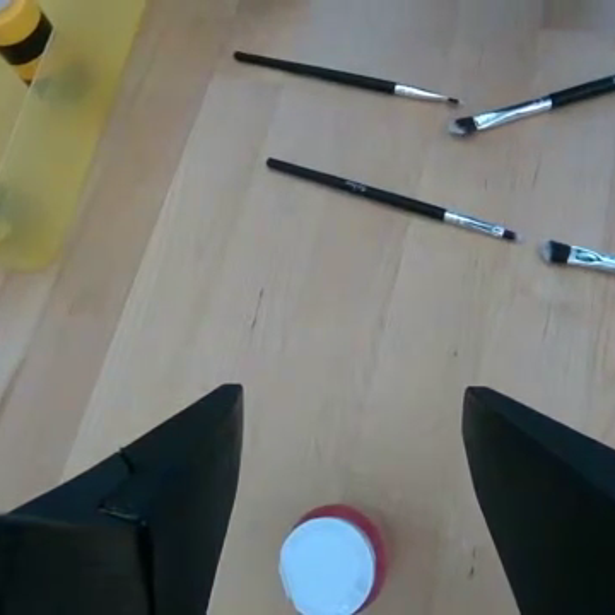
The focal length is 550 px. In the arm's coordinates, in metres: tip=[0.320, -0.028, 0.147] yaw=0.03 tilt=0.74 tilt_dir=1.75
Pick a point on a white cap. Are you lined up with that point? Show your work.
White cap: at (330, 561)
Spot straight below the gripper: (371, 479)
Offset right in the picture ≈ -0.011 m
Offset up in the picture ≈ -0.031 m
Picture right, in the arm's axes = (cos(yaw), sin(yaw)) = (cos(0.03), sin(0.03)) = (1.000, 0.030)
Picture up, in the arm's axes = (-sin(yaw), cos(yaw)) = (-0.030, 1.000)
Move = offset right × picture right + offset up × picture up = -0.011 × (1.000, 0.030) + (-0.031) × (-0.030, 1.000) = (-0.010, -0.031) m
Goal = tip + move = (0.320, -0.028) + (-0.010, -0.031) = (0.310, -0.059) m
Length of the move = √((-0.010)² + (-0.031)²) = 0.033 m
Lined up (within 0.02 m)? 0.033 ≥ 0.02, so no
